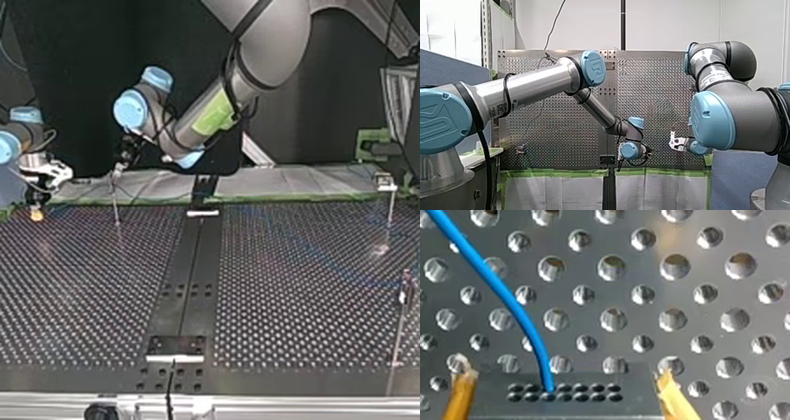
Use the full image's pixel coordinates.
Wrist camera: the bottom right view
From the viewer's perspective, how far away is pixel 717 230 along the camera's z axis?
0.168m

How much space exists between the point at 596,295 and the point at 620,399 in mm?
72

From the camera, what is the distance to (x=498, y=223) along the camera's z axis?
16.8 centimetres

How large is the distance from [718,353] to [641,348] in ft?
0.088

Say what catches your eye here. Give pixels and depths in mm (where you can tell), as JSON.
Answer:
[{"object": "blue cable", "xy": [445, 224]}, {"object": "black connector", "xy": [565, 413], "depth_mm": 107}]

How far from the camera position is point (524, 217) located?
0.546ft

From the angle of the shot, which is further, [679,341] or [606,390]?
[679,341]

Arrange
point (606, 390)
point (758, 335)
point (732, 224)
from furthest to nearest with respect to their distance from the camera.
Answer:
point (758, 335) > point (732, 224) > point (606, 390)

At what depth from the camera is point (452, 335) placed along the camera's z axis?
19.3 centimetres

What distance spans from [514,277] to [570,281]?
19 millimetres

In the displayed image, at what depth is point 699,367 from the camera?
19.4cm

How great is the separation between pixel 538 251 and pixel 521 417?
3.08 inches

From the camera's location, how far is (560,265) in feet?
0.595

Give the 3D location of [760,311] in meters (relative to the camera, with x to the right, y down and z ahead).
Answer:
(0.051, -0.001, 0.181)

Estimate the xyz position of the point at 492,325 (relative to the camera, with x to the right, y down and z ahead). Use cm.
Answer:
(-4.1, 0.4, 18.9)

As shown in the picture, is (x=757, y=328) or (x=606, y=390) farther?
(x=757, y=328)

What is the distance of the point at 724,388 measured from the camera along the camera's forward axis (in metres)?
0.199

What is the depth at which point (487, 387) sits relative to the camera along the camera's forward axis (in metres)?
0.115
